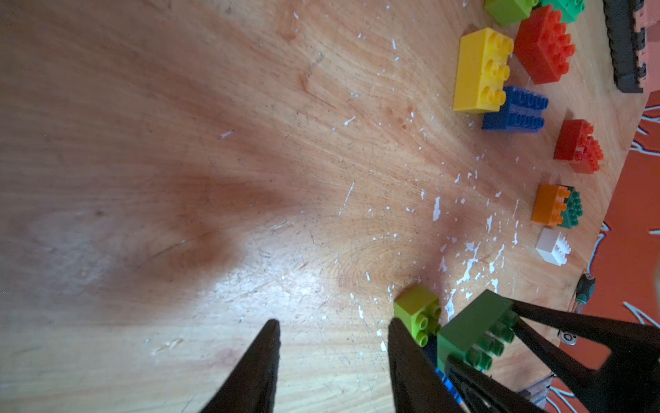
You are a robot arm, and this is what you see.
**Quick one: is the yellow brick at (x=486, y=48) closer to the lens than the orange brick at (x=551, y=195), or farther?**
Closer.

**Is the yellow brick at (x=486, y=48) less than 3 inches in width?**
Yes.

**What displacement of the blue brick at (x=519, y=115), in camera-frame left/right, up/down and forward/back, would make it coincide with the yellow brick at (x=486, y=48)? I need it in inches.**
1.9 inches left; 1.2 inches up; 1.3 inches back.

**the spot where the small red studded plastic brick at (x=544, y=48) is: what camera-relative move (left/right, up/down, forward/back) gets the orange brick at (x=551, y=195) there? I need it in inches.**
3.6 inches left; 4.6 inches up; 3.6 inches back.

